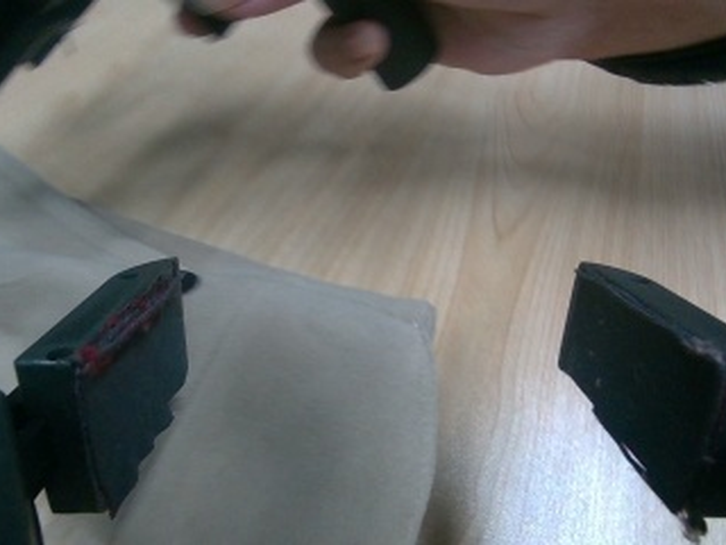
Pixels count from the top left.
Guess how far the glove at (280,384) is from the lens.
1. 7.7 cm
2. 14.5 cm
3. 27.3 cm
2
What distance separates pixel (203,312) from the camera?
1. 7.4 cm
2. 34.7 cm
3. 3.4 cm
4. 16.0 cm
4
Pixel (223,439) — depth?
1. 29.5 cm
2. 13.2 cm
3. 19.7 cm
2
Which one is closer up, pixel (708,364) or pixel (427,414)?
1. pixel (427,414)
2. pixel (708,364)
2
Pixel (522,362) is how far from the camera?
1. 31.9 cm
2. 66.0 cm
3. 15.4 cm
3
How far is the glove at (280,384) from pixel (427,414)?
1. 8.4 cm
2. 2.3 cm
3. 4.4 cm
3
